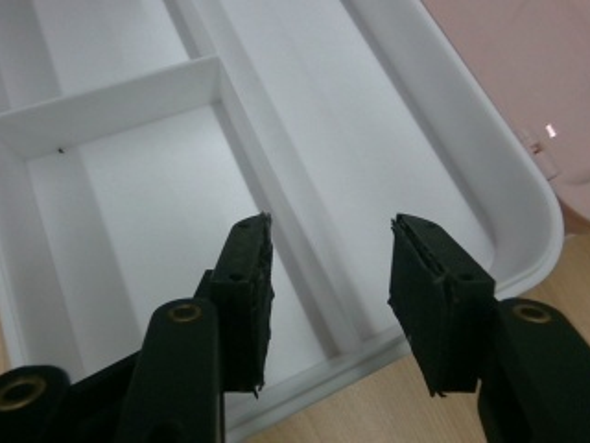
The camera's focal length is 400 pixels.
I need the actual distance from pixel (247, 47) to pixel (161, 150), not the on-screen one. Round it. Spell it out.
six centimetres
Depth of pixel (583, 119) from the viewer? Round it. Spell it out.
nineteen centimetres
Report the depth value at pixel (161, 150). Round it. Spell it out.
fifteen centimetres
Pixel (247, 47) and pixel (131, 266): which of them is farther from the lens?
pixel (247, 47)
i need the depth for pixel (268, 192)
Round it. Spell it out.
fourteen centimetres
Range to pixel (448, 141)? Round it. Spell it out.
fifteen centimetres
Give me the range from the camera to pixel (541, 120). Round it. Spell it out.
nineteen centimetres
